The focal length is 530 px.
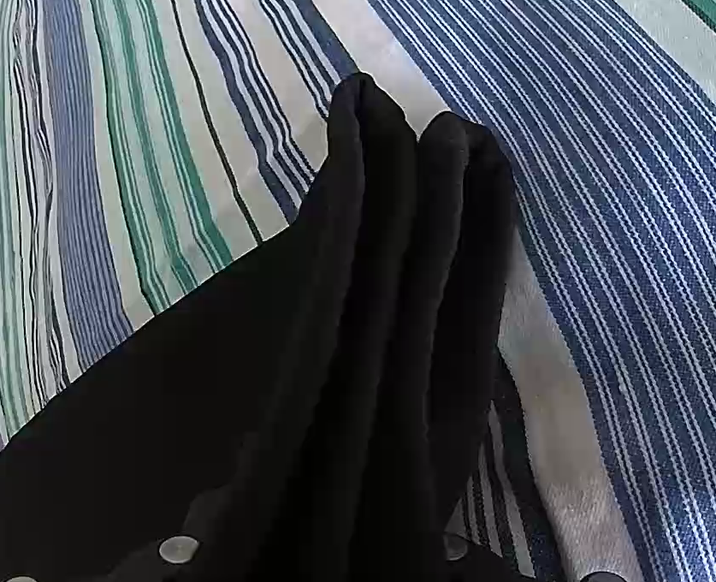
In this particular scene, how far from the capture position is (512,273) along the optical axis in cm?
11.1

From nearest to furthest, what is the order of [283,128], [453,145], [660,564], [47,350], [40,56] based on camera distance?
[660,564] < [453,145] < [283,128] < [47,350] < [40,56]

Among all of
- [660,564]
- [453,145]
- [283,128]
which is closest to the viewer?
[660,564]

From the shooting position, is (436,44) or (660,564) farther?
(436,44)

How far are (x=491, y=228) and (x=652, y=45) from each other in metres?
0.058

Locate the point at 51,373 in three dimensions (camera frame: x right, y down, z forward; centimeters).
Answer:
(-16.3, 4.4, 24.6)

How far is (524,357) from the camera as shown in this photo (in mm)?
107

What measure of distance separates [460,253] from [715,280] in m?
0.054

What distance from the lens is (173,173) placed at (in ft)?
0.629

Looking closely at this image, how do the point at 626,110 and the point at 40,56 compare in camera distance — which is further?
the point at 40,56

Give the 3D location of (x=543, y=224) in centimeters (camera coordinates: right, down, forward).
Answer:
(4.0, -1.4, 10.7)

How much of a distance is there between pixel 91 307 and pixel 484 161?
0.186 meters

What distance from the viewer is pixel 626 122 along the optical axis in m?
0.098

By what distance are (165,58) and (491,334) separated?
0.621 ft

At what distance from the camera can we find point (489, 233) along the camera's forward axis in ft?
0.367

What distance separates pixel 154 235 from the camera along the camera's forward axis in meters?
0.196

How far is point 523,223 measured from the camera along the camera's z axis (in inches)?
4.35

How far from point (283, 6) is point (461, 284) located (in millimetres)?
124

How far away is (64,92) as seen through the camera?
274 mm

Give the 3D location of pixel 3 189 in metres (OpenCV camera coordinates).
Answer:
(-0.275, -0.083, 0.340)

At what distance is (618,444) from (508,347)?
0.032 m

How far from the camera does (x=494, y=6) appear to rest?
12.1 cm

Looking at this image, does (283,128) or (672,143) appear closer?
(672,143)
